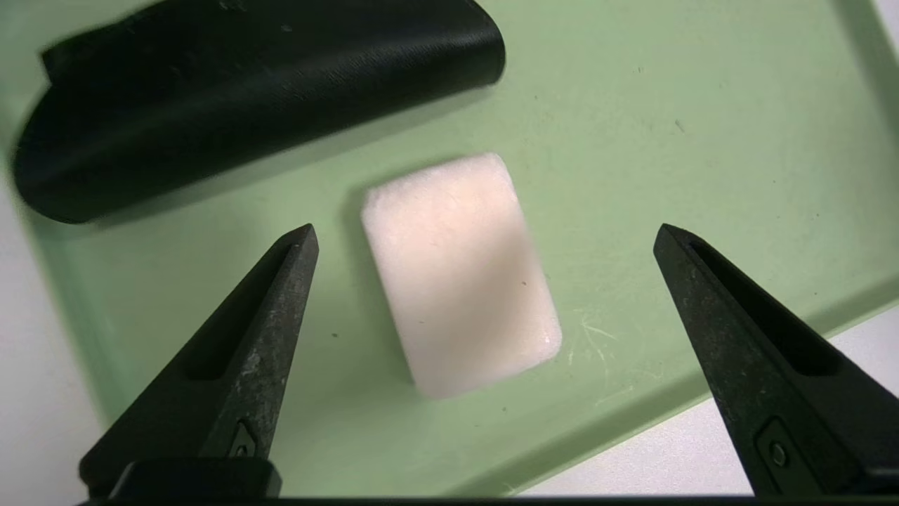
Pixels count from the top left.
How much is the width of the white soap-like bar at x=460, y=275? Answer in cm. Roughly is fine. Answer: The white soap-like bar at x=460, y=275: about 6 cm.
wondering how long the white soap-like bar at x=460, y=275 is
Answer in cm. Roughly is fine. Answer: 8 cm or so.
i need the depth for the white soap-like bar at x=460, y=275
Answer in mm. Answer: Roughly 169 mm.
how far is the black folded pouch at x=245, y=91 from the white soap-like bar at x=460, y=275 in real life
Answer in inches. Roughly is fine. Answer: 4 in
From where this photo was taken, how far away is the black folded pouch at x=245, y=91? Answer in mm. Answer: 161 mm.
